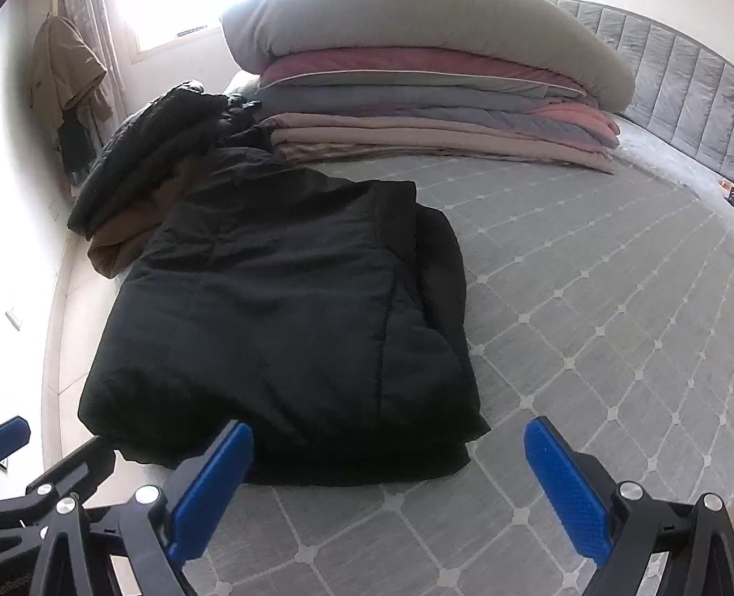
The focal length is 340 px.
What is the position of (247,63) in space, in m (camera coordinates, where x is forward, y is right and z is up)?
(0.527, -0.246, 0.479)

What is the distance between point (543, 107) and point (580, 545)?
779 millimetres

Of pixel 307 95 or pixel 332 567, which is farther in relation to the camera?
pixel 307 95

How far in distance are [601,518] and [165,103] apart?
52.8 centimetres

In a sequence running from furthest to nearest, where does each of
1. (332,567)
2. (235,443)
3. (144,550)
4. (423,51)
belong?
(423,51)
(332,567)
(235,443)
(144,550)

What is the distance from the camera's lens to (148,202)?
1.240 feet

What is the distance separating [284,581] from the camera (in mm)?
120

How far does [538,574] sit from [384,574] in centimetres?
8.1

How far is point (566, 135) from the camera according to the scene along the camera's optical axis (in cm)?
58.2

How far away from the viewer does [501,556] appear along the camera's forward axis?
123 millimetres

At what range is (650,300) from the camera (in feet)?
0.821

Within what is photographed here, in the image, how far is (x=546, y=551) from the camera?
0.389 feet

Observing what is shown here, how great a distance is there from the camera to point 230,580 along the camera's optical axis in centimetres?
11.7

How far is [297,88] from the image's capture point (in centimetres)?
55.6

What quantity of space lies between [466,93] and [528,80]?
15.2cm

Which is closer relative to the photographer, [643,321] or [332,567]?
[332,567]

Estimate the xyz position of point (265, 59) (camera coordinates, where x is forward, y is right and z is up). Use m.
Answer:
(0.526, -0.208, 0.481)
